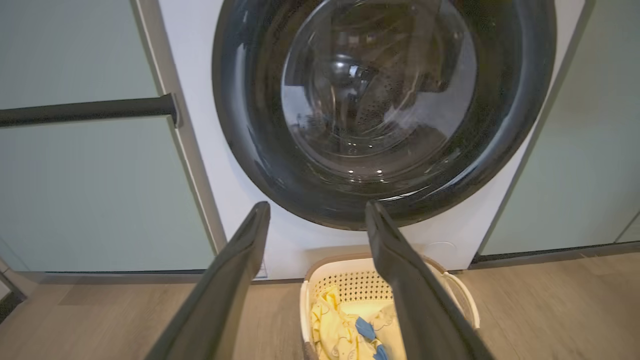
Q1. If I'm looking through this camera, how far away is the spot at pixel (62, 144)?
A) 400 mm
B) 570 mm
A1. A

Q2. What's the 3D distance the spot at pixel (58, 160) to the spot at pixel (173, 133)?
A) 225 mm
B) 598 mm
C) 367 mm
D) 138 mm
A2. A

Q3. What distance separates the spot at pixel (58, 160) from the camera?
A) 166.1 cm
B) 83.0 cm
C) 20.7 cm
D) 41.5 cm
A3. D

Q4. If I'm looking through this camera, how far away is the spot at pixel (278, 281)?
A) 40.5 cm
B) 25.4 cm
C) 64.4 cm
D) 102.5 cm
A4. C

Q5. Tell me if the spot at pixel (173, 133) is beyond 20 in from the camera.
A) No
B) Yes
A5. A

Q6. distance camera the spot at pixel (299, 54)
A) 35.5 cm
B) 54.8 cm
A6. A

